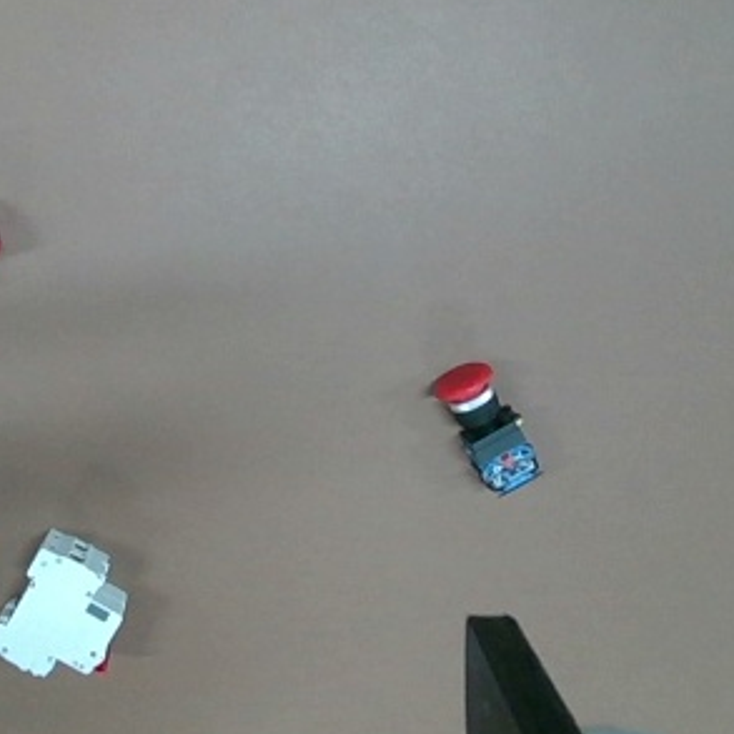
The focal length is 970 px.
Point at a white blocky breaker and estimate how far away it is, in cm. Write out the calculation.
Location: (68, 612)
Edge pixels: (33, 675), (100, 552)
Size in the image = √((100 - 33)² + (675 - 552)²) = 140 px
Physical size ≈ 8.5 cm
Distance = focal length × physical size / size in the image = 970 × 8.5 / 140 = 58.9 cm
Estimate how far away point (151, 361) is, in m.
0.615
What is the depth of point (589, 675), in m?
0.644
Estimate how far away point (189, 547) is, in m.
0.629
